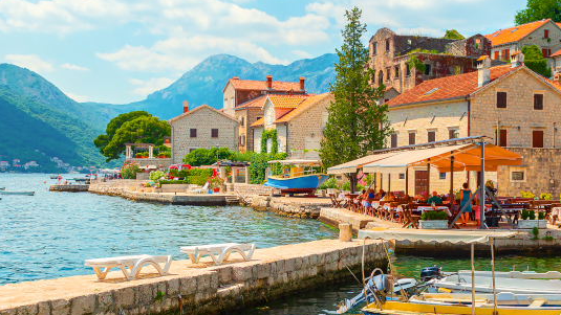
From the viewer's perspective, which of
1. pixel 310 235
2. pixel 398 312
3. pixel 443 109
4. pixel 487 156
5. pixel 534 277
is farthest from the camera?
pixel 443 109

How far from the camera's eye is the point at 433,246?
83.4 feet

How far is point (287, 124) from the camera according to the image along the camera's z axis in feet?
227

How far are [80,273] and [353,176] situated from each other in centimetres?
2968

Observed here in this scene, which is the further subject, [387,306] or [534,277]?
[534,277]

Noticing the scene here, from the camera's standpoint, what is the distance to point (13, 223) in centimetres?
4019

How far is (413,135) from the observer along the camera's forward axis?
4940 cm

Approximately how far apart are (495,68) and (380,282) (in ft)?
127

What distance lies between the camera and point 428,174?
39706 mm

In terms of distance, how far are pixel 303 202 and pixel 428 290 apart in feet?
92.1

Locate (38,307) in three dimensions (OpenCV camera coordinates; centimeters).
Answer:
(-395, 245, 1190)

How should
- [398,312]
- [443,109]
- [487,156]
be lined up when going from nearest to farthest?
[398,312], [487,156], [443,109]

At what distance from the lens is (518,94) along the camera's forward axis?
150 ft

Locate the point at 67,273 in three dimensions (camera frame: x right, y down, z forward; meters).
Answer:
(-6.15, 3.36, 21.03)

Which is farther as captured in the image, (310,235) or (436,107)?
(436,107)

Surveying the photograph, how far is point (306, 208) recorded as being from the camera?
41.8 metres

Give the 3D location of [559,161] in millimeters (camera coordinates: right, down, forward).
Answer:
(16166, 242, 42323)

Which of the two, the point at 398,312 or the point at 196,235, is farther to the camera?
the point at 196,235

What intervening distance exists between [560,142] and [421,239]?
34950 millimetres

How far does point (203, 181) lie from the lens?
67048 millimetres

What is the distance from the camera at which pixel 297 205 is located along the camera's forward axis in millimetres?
42898

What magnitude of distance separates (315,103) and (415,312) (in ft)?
187

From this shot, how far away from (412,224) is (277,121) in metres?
44.9
